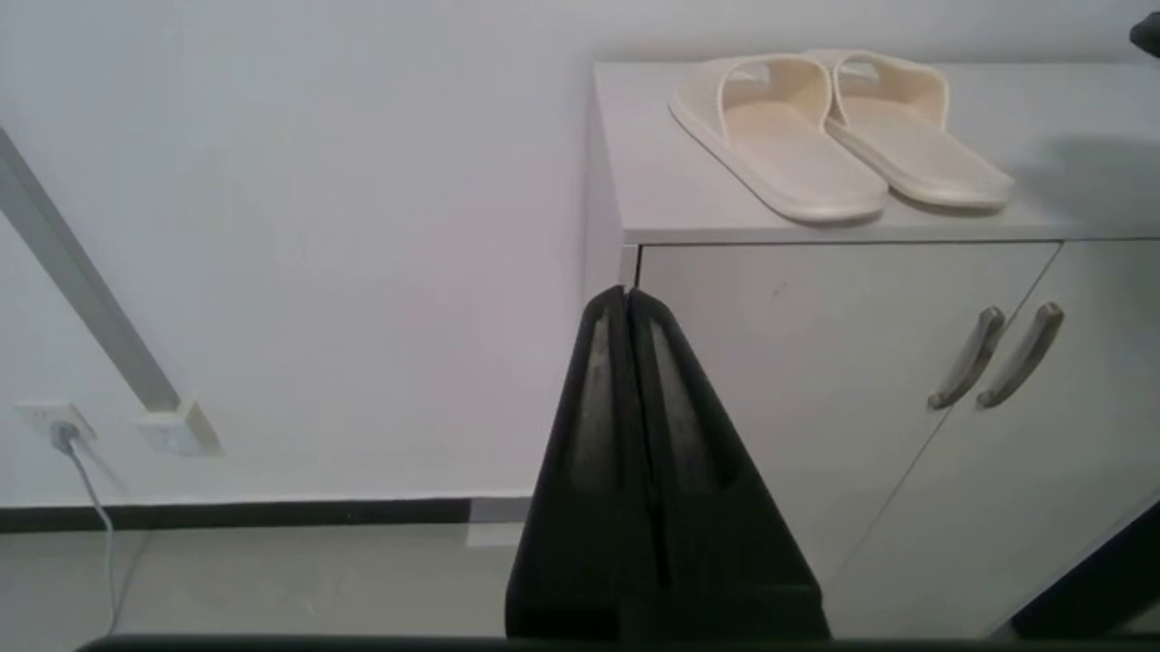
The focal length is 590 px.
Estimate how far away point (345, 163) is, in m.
0.49
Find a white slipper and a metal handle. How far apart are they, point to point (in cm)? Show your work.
White slipper: pixel (892, 93), depth ≈ 34.0 cm
Metal handle: pixel (988, 328), depth ≈ 31.3 cm
Difference in the image plane ≈ 14.3 cm
Depth difference = 34.0 - 31.3 = 2.7 cm
Distance = √(difference in the image plane² + depth difference²) = √(14.3² + 2.7²) = 14.6 cm
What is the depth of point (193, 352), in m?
0.61
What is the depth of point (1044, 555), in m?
0.51
